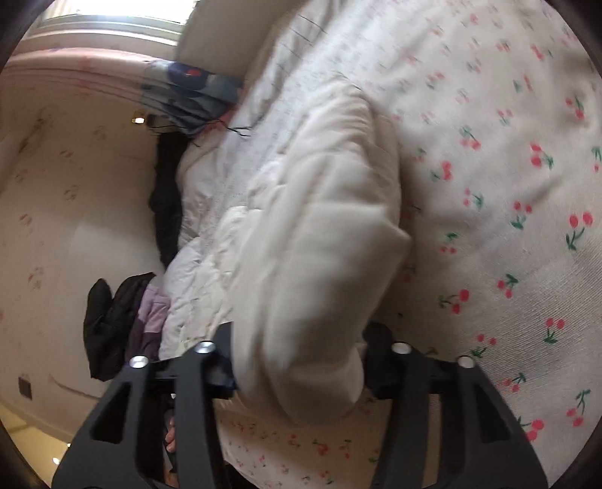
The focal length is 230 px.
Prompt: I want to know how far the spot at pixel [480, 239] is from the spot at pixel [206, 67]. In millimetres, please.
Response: Roughly 1096 millimetres.

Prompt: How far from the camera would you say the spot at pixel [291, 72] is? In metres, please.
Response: Roughly 0.474 metres.

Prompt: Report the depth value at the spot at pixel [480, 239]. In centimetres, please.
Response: Roughly 9.5 centimetres.

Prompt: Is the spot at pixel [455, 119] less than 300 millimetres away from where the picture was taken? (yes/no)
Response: Yes.

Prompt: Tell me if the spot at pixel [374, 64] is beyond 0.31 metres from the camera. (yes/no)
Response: No.

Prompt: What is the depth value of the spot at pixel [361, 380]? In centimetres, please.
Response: Roughly 7.4 centimetres.

